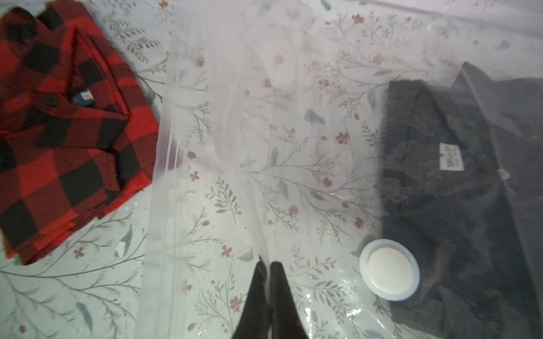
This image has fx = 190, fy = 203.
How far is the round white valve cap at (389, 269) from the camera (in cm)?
21.1
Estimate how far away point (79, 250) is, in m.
0.218
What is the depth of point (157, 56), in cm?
28.7
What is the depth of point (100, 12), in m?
0.309
